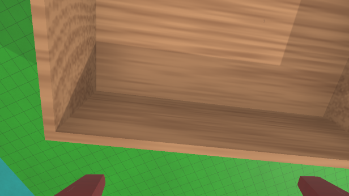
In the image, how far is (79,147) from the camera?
0.703 ft

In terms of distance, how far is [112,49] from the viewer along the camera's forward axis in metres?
0.18

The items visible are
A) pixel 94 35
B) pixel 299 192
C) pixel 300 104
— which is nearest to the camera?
pixel 94 35

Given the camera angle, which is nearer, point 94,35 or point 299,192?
point 94,35

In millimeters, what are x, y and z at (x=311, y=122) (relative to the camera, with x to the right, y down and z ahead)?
(126, 23, 186)

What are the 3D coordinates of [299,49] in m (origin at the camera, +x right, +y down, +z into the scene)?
(0.110, -0.043, 0.179)

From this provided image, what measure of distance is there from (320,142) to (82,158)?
0.22m

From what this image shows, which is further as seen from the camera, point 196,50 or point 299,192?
point 299,192

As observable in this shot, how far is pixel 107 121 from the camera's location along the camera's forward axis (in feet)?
0.46

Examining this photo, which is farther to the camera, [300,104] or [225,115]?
[300,104]

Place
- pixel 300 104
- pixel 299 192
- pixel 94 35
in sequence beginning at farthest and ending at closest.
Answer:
pixel 299 192, pixel 300 104, pixel 94 35

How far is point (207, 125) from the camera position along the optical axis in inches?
6.03

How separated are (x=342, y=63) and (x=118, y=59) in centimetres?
20.2

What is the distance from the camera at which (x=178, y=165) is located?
22.6 centimetres

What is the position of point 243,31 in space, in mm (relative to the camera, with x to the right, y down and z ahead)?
(58, -56, 173)

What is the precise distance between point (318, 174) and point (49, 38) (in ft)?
0.95

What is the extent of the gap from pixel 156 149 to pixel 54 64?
7.6 cm

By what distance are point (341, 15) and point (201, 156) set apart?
179 mm

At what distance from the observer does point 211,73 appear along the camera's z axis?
186 mm

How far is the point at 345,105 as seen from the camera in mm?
181

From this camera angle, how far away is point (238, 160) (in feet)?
0.74

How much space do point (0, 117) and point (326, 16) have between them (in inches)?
12.20

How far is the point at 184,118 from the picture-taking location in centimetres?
16.0
